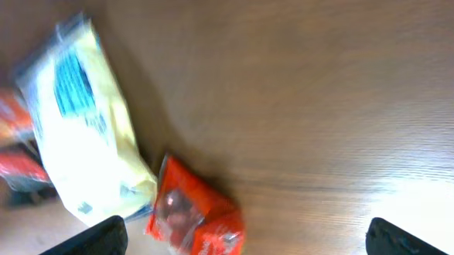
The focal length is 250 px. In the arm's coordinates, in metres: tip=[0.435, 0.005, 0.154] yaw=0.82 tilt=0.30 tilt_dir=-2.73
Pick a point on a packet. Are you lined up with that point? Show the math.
Packet: pixel (104, 180)
Going straight down, the gripper lands at: (292, 125)
Gap right in the picture ≈ -0.200 m
Gap up in the picture ≈ -0.070 m
Picture right, in the arm's axes = (cos(yaw), sin(yaw)) = (cos(0.82), sin(0.82)) = (0.682, 0.731)
Picture up, in the arm's axes = (-sin(yaw), cos(yaw)) = (-0.731, 0.682)
Move = gap right · picture right + gap up · picture up = -0.200 · (0.682, 0.731) + (-0.070) · (-0.731, 0.682) = (-0.085, -0.194) m
Goal = tip + move = (0.435, 0.005) + (-0.085, -0.194) = (0.350, -0.189) m
Distance to move = √((-0.085)² + (-0.194)²) = 0.212 m
Lined up (within 0.02 m)? 0.212 ≥ 0.02, so no
